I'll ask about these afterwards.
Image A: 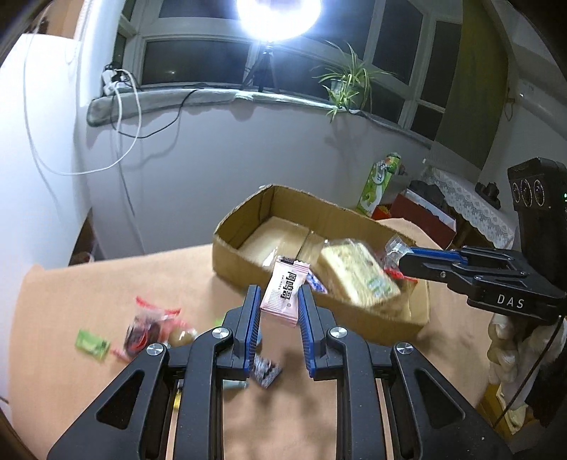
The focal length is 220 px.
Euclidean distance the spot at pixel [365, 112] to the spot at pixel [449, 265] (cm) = 78.0
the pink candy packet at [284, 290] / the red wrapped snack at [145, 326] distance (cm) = 13.5
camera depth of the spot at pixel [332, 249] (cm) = 27.5
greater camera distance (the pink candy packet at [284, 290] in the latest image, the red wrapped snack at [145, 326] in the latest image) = red wrapped snack
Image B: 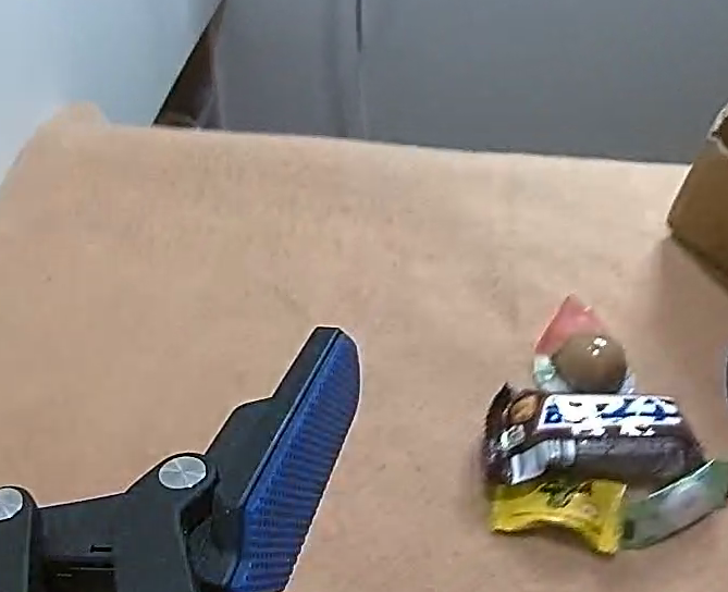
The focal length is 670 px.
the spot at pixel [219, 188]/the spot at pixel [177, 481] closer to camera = spot at pixel [177, 481]
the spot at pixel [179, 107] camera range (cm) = 74.0
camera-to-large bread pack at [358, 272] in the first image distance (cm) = 24.5
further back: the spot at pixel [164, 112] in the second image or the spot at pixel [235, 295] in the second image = spot at pixel [164, 112] in the second image
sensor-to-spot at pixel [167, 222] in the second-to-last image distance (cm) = 65.7
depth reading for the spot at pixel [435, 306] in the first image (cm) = 27.6
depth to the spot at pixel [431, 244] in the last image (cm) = 29.6
